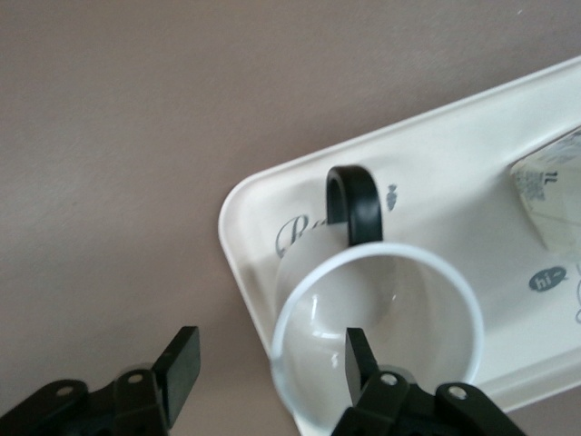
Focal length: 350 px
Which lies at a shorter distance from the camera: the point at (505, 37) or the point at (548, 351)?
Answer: Between the point at (505, 37) and the point at (548, 351), the one closer to the camera is the point at (505, 37).
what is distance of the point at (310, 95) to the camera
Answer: The estimated depth of the point at (310, 95) from the camera is 21.7 cm.
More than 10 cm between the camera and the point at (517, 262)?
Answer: Yep
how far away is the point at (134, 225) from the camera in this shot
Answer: The distance between the lens and the point at (134, 225) is 22.3 cm.
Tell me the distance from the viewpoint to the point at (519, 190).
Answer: Along the camera's viewing axis, the point at (519, 190) is 23.1 cm out.
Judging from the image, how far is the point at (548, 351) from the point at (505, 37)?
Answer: The point at (548, 351) and the point at (505, 37) are 22.4 cm apart.
